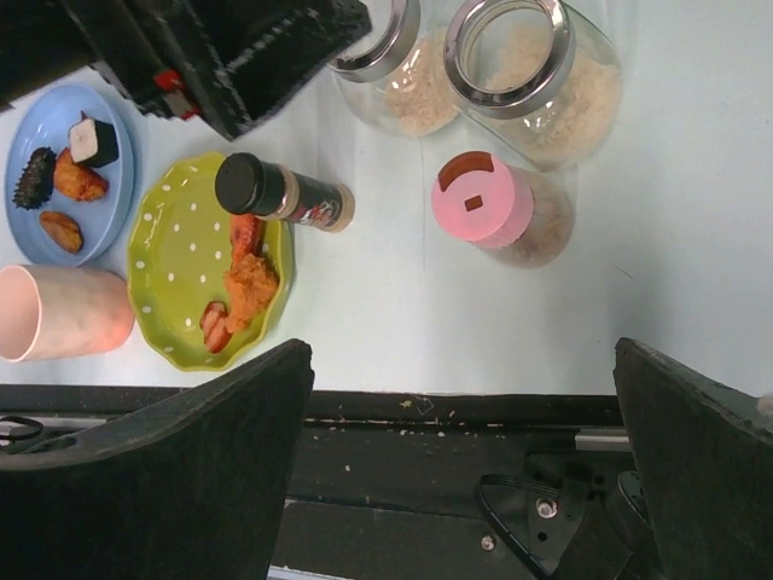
Is the little shaker narrow enough to fit between fingers that open to 0.07 m?
Answer: yes
The green plate @ (184, 254) stays put; if you carried the pink cup there, would you move it right or left across the image?
Answer: right
Thinking about the green plate @ (184, 254), would the pink-lidded jar need to go farther away from the camera or closer to the camera to end up in the same spot?
Answer: farther
Imagine someone sliding the little shaker over to the blue plate @ (118, 206). Right or left, in the image?
Answer: left
Please state how far the little shaker @ (285, 192) has to travel left/right, up/down and forward/back, in directions relative to the camera, to get to the pink-lidded jar @ (484, 199).
Answer: 0.132 m right, 0.021 m down, 0.087 m back
